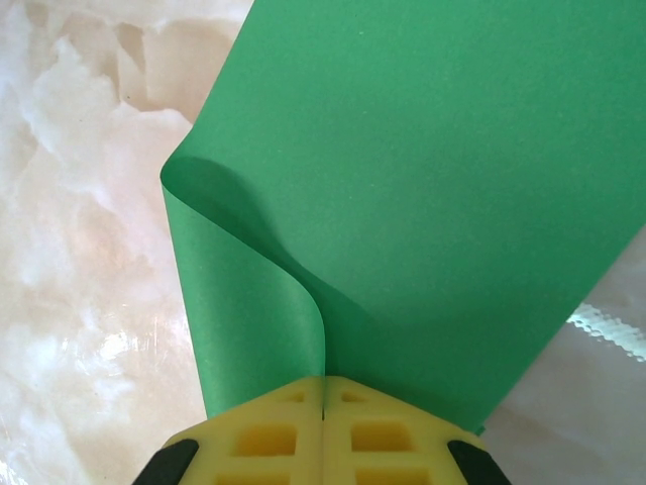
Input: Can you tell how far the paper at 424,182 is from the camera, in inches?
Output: 3.3 inches.
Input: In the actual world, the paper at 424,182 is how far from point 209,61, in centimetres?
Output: 6.2 centimetres.
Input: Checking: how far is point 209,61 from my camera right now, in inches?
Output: 3.9 inches.
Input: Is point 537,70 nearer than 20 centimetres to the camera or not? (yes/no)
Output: Yes.
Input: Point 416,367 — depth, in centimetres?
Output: 8.7 centimetres.
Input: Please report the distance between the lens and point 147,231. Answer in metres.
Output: 0.108 metres.
